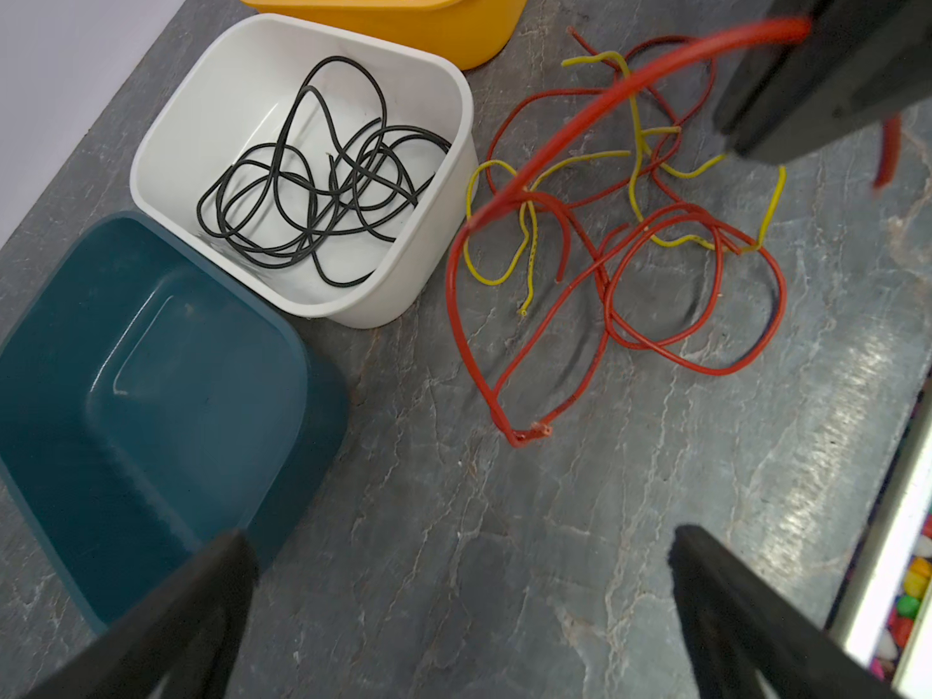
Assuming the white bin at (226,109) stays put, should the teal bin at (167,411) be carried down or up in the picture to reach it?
up
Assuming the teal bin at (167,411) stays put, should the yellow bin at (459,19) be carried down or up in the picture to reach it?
down
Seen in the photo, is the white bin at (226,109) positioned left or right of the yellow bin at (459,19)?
left
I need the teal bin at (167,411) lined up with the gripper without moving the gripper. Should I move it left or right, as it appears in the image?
right
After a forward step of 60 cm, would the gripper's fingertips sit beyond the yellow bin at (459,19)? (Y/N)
Y
